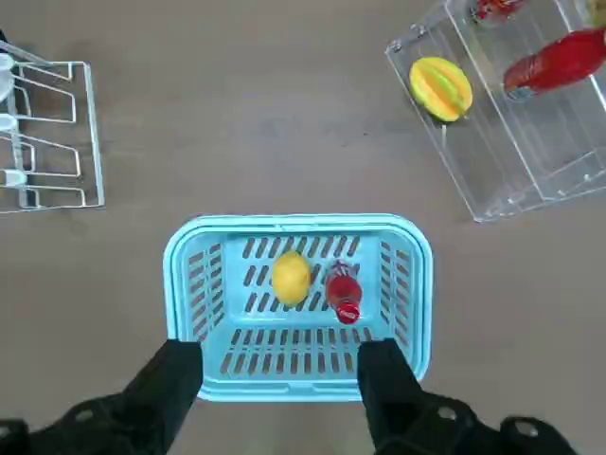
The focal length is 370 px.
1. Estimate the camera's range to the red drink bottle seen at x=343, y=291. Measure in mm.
The camera is 473 mm from the red drink bottle seen at x=343, y=291.
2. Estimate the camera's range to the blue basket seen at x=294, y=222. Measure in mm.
The camera is 432 mm from the blue basket seen at x=294, y=222.
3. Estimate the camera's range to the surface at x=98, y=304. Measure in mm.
The camera is 636 mm from the surface at x=98, y=304.
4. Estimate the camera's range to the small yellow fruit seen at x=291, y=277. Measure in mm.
The camera is 563 mm from the small yellow fruit seen at x=291, y=277.
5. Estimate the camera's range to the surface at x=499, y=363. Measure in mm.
The camera is 637 mm from the surface at x=499, y=363.
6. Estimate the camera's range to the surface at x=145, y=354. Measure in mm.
The camera is 648 mm from the surface at x=145, y=354.
